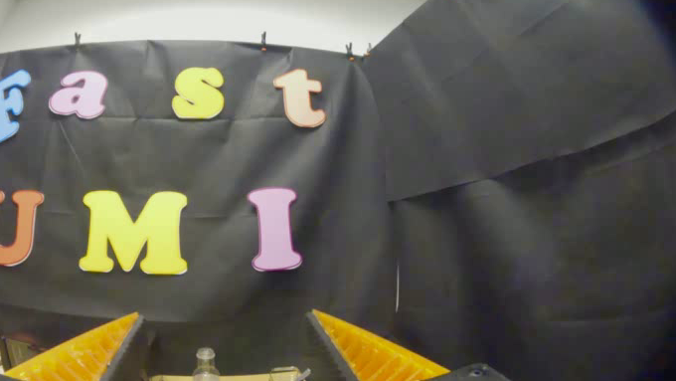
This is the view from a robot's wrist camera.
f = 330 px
Measured from the camera, the surface at x=413, y=228 is 1123 mm away.
Measured from the camera, the surface at x=375, y=35 is 2053 mm away.
Measured from the camera, the surface at x=287, y=13 is 1849 mm away.
Measured from the camera, the surface at x=454, y=201 is 967 mm away.
Measured from the camera, the surface at x=449, y=199 is 987 mm away.
Measured from the camera, the surface at x=322, y=241 is 1118 mm away.
Going straight from the surface at x=394, y=275 to the surface at x=375, y=35 covers 1800 mm.
In camera coordinates, the surface at x=394, y=275 has a depth of 1178 mm.
